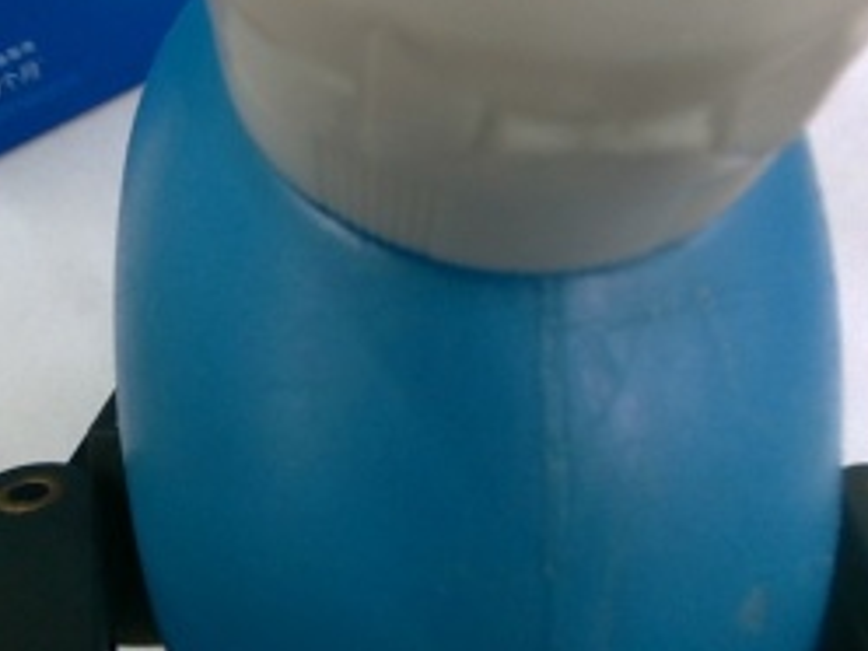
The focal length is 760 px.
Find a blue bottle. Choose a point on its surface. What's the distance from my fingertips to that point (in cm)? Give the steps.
Where the fingertips would meet: at (405, 358), depth ≈ 11.2 cm
Blue bottle: at (484, 463), depth ≈ 5.8 cm
Forward = object depth - fingertip depth = 5.8 - 11.2 = -5.4 cm
Right of the fingertips ≈ 0.2 cm
Down from the fingertips ≈ 0.5 cm
Distance = √(forward² + right² + down²) = √((-5.4)² + 0.2² + 0.5²) = 5.4 cm
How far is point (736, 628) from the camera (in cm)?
6.2
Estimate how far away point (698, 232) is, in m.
0.06
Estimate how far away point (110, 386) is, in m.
0.23
